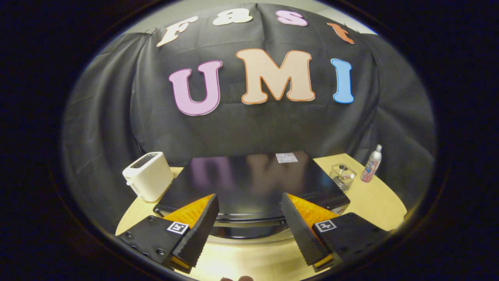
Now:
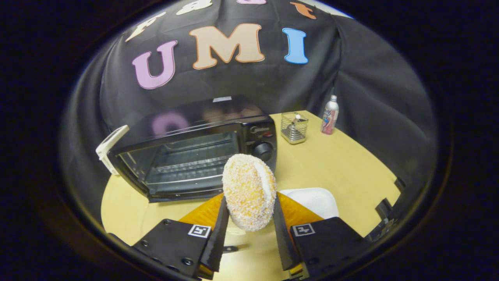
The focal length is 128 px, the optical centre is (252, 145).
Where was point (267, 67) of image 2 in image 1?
[316, 107]
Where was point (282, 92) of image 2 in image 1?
[328, 135]
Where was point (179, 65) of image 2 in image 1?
[225, 94]
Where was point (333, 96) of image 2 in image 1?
[378, 146]
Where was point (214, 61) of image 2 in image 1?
[265, 96]
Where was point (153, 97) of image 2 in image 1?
[193, 124]
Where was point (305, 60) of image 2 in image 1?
[351, 98]
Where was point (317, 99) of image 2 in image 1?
[357, 141]
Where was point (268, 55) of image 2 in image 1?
[317, 92]
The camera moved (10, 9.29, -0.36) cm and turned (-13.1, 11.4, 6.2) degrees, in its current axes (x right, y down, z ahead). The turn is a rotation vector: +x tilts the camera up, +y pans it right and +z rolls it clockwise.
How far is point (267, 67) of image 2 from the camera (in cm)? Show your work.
In image 1: (316, 107)
Lens distortion: too large to triangulate
Depth by eye ≈ 52.3 cm
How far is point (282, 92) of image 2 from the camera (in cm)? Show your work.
In image 1: (328, 135)
Lens distortion: too large to triangulate
Depth by eye ≈ 63.1 cm
